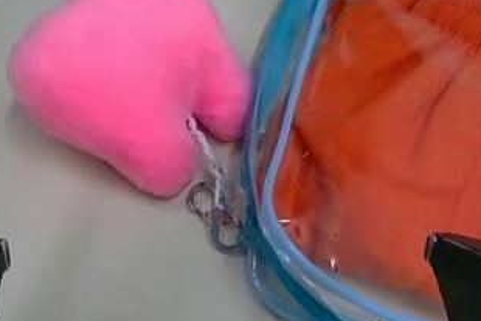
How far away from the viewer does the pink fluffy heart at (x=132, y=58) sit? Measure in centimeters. 23.1cm
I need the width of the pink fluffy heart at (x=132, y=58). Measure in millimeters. 80mm
